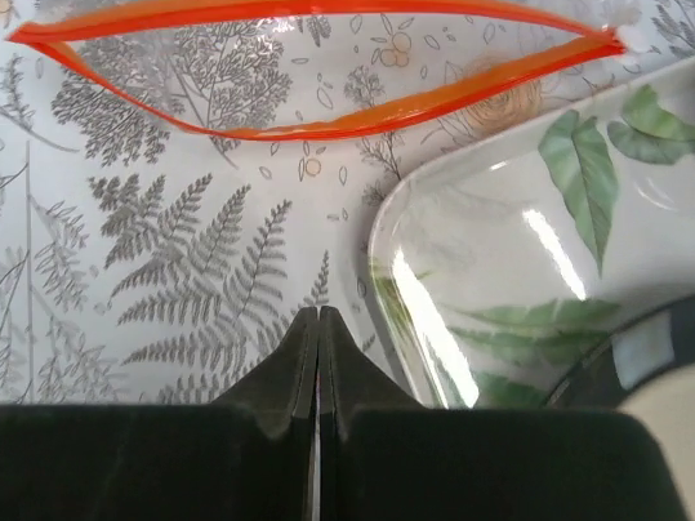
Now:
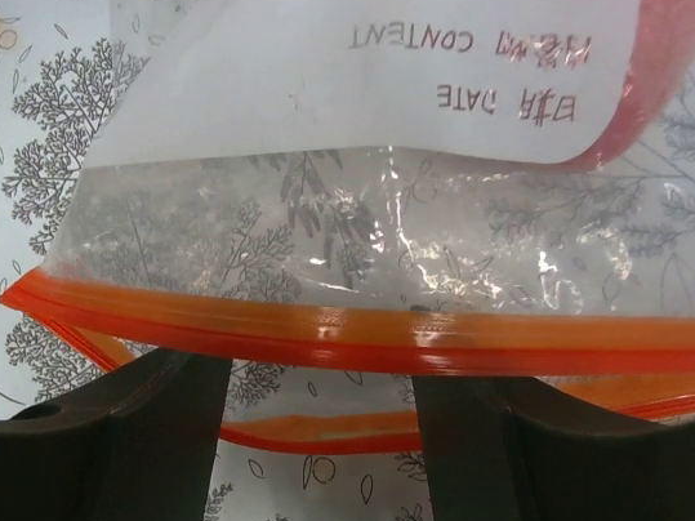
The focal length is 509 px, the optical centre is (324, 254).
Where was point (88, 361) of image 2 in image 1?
[125, 114]
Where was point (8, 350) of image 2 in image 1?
[55, 113]
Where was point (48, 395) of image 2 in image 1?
[96, 142]
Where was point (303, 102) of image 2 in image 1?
out of view
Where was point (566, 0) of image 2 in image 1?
out of view
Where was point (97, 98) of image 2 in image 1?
out of view
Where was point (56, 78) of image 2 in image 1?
out of view
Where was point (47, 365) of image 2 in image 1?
[91, 120]
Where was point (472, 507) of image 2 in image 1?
on the gripper
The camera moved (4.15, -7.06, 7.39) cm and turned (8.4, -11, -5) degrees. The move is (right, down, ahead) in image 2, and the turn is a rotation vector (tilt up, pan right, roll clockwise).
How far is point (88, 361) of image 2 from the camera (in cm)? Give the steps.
Match in image 1: (125, 114)
Lens distortion: small
With the camera's turn undone = (125, 114) rotated by (-8.4, 11, 5) degrees = (244, 186)
Disparity in y = 186 − 361 = -175 px
Pixels from centre = 186 − 254 = -68 px
Depth = (focal length × move down − pixels from centre × move ahead) ÷ disparity = (509 × (-7.06) − (-68) × 7.39) ÷ (-175) = (-3593.54 − (-502.52)) ÷ (-175) = -3091.02 ÷ (-175) = 17.7 cm
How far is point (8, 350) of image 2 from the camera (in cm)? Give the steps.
Match in image 1: (55, 113)
Lens distortion: small
With the camera's turn undone = (55, 113) rotated by (-8.4, 11, 5) degrees = (184, 182)
Disparity in x = 184 − 8 = 176 px
Pixels from centre = 184 − 324 = -140 px
Depth = (focal length × move right − pixels from centre × move ahead) ÷ disparity = (509 × 4.15 − (-140) × 7.39) ÷ 176 = (2112.35 − (-1034.6)) ÷ 176 = 3146.95 ÷ 176 = 17.9 cm
